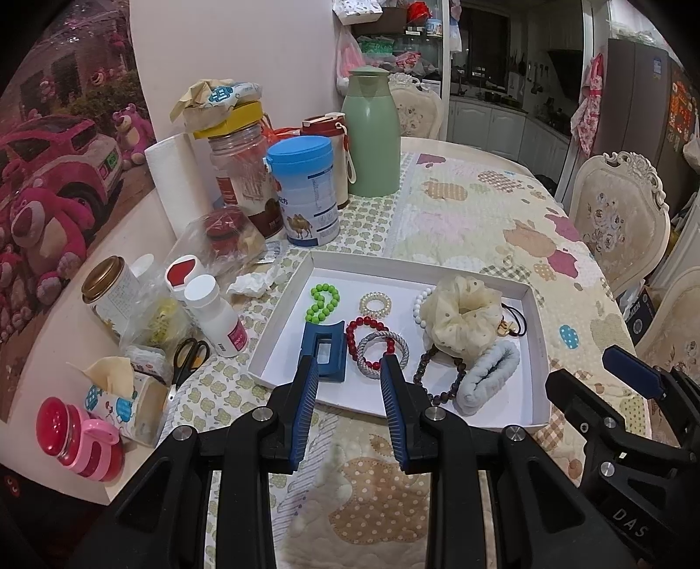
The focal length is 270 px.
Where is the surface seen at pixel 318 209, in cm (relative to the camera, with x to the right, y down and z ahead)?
(-5.0, -13.3, 41.0)

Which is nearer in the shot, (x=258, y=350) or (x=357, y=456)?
(x=357, y=456)

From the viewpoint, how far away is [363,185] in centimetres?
54.4

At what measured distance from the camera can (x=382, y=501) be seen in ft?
0.663

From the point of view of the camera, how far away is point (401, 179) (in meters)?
0.620

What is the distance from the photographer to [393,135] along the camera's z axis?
0.478m

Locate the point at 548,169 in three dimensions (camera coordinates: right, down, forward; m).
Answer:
(1.939, -1.215, 1.883)

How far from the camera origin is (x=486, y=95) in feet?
7.784

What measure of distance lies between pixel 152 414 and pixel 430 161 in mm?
861

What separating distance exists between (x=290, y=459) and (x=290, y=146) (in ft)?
1.326

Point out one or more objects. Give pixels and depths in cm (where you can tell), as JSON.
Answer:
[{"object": "desk", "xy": [460, 210], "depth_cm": 51.6}, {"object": "red bead bracelet", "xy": [365, 332]}, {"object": "cream scrunchie", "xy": [464, 313], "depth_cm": 31.1}, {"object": "green flask", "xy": [371, 131], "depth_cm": 45.7}, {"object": "white tray", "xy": [539, 345], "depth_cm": 27.1}]

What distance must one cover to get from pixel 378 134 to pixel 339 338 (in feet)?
1.330

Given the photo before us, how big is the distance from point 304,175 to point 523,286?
35.5 centimetres

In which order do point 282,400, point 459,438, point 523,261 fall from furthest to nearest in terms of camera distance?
point 523,261
point 282,400
point 459,438

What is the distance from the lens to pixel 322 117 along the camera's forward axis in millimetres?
419

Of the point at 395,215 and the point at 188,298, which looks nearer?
the point at 188,298

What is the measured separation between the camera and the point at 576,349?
28.3 centimetres

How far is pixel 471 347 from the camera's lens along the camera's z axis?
261 millimetres
